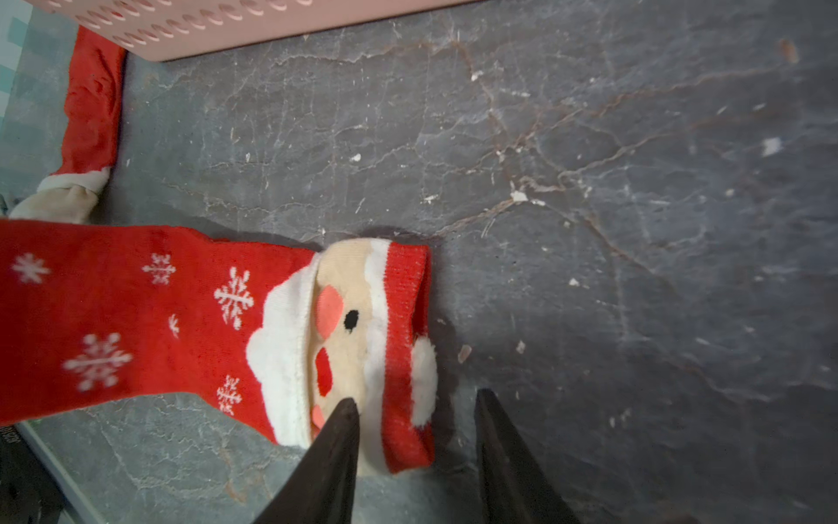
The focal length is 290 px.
1. Hand placement for shoving the Santa sock at (65, 199) toward the gripper: left or right side of it, from the camera's view?
Left.
2. With the gripper at the image centre, which of its sides is more likely to bump the pink perforated basket at (164, 29), right or left?
Left.
3. If you had to point to where the Santa sock at (65, 199) is, would you point right or left of centre?
Left.
